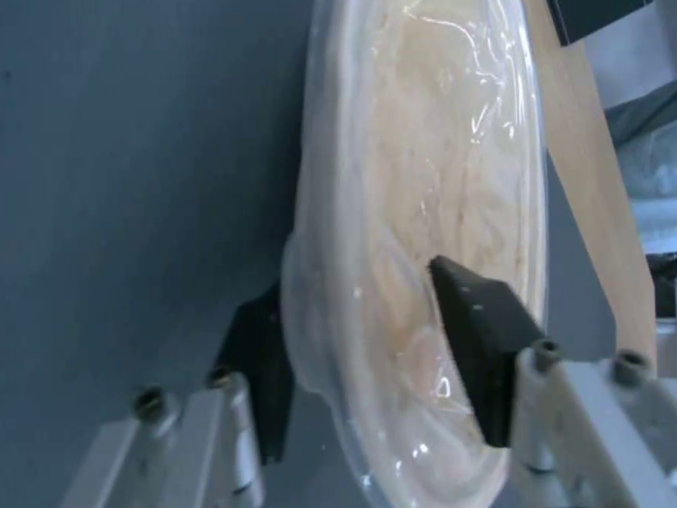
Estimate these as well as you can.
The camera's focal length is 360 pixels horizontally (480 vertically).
<question>Quick one: depth of point 23,149?</question>
<answer>It's about 9.7 cm away.</answer>
<question>Report the depth value at point 101,43.</question>
<answer>About 11.1 cm.</answer>
<question>Between point 171,213 and point 567,172, what's closest to the camera?</question>
<answer>Point 171,213, I think.</answer>
<question>Along the camera's optical axis, how much farther is point 563,271 than point 41,160?</question>
<answer>By about 29.7 cm.</answer>
<question>Point 560,193 — depth?</question>
<answer>42.0 cm or so.</answer>
